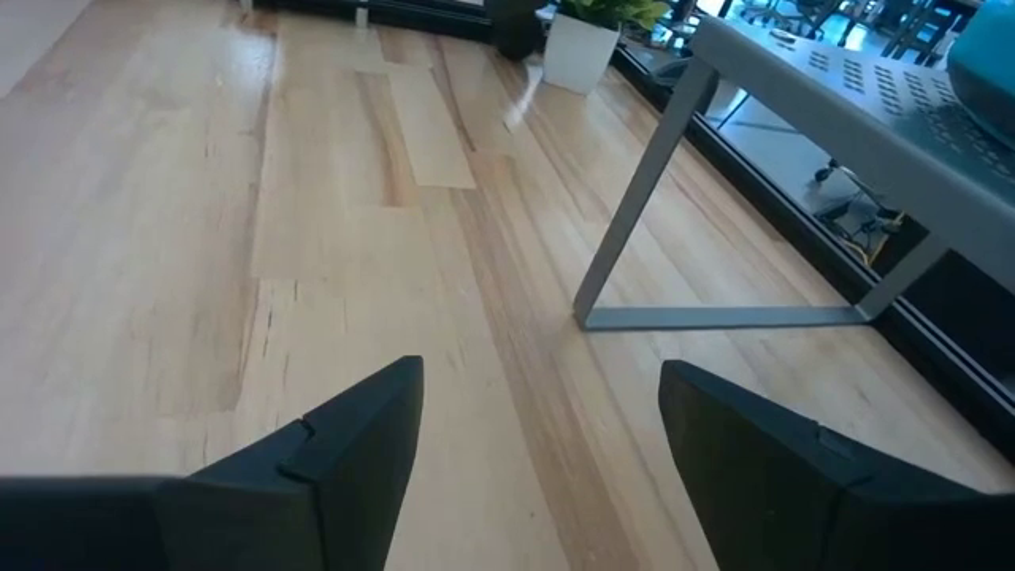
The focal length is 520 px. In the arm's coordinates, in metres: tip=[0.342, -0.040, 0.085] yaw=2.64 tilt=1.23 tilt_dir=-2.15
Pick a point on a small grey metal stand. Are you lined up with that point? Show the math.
Small grey metal stand: pixel (885, 124)
Spot straight below the gripper: (465, 568)
Offset right in the image ≈ 0.072 m
Offset up in the image ≈ 0.051 m
Image right, in the arm's axes = (cos(yaw), sin(yaw)) = (cos(2.64), sin(2.64)) = (-0.877, 0.481)
Image up, in the arm's axes = (-sin(yaw), cos(yaw)) = (-0.481, -0.877)
Move = offset right × image right + offset up × image up = 0.072 × (-0.877, 0.481) + 0.051 × (-0.481, -0.877) = (-0.088, -0.010) m
New position = tip + move = (0.342, -0.040) + (-0.088, -0.010) = (0.254, -0.050) m
Length of the move = √((-0.088)² + (-0.010)²) = 0.089 m
Lined up (within 0.02 m)? 0.089 ≥ 0.02, so no
